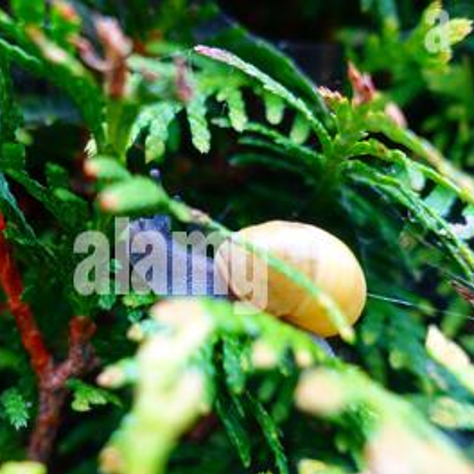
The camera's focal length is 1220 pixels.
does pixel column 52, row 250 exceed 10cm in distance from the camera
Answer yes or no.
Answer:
yes
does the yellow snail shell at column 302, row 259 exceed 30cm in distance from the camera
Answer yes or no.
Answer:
no
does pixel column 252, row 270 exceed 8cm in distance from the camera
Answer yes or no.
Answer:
yes
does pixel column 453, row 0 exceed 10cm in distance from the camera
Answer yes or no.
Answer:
yes
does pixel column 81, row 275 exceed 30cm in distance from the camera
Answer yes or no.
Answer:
no
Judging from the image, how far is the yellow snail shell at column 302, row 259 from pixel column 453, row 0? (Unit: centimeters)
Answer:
about 7.2cm
